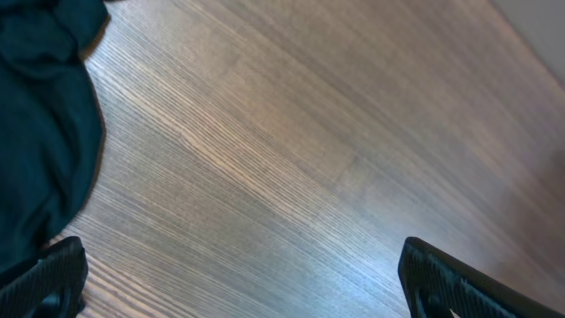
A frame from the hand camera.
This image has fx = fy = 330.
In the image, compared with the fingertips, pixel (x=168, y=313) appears lower.
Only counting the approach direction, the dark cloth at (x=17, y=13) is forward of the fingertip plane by 0.185 m.
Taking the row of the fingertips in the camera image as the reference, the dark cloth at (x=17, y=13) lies above it.
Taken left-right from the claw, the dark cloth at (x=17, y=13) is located 0.169 m to the left.
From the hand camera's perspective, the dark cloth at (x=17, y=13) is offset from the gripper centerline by 0.051 m up.
